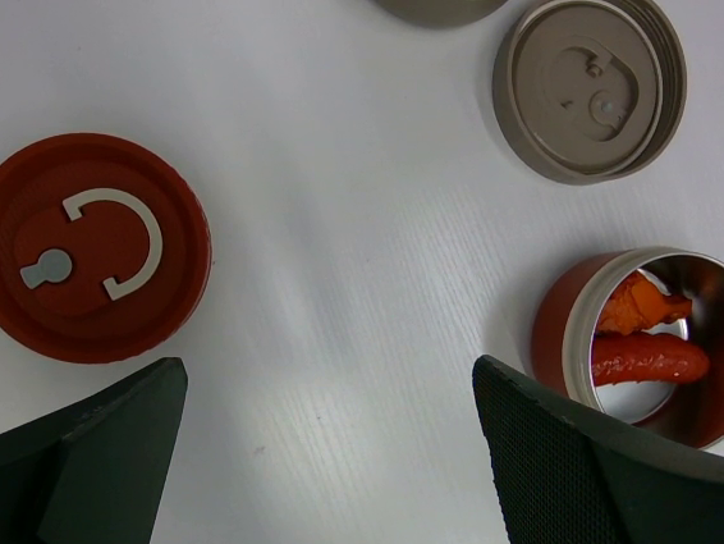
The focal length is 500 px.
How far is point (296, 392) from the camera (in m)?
0.283
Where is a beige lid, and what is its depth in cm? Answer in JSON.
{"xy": [589, 73], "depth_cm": 29.9}
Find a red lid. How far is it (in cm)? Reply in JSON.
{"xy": [88, 252], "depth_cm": 24.8}
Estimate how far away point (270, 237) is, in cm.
27.7
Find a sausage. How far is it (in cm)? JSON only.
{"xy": [640, 356], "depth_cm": 27.7}
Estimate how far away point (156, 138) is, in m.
0.266
